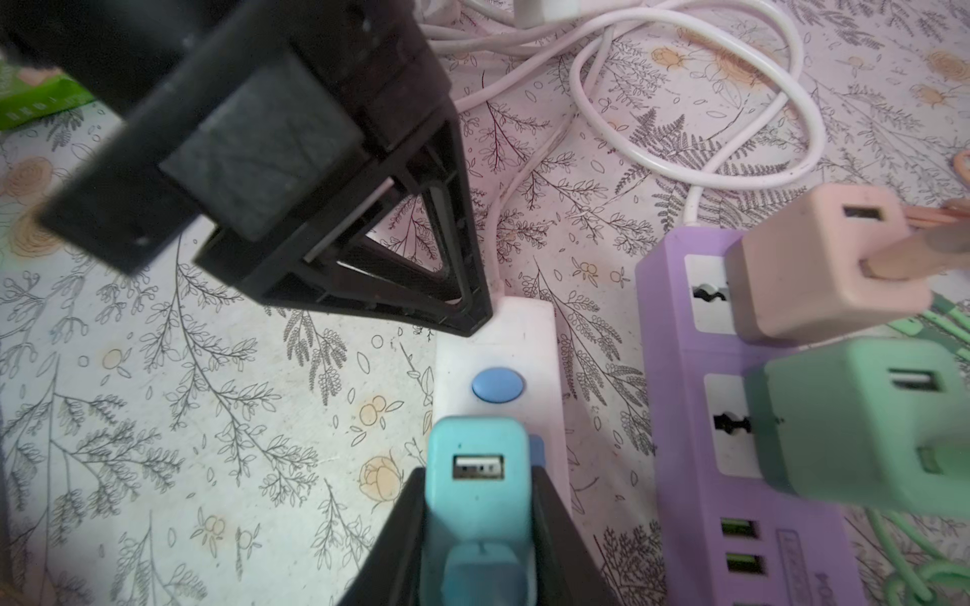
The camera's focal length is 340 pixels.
Which way should you move, and how far in each direction, so you point directly at the round blue button seen at <496, 386>?
Just 0.8 centimeters to the right and 0.0 centimeters up.

Gripper tips nearest to the teal USB charger plug seen at <476, 552> or the green charger seen at <860, 407>?
The teal USB charger plug is closer.

Looking at this frame, should the TCP go left to align with the purple power strip seen at <803, 552>? Write 1 for yes and 0 for no.
0

Give me the range from the camera to the round blue button seen at <496, 386>.
Close to 13.0 centimeters.

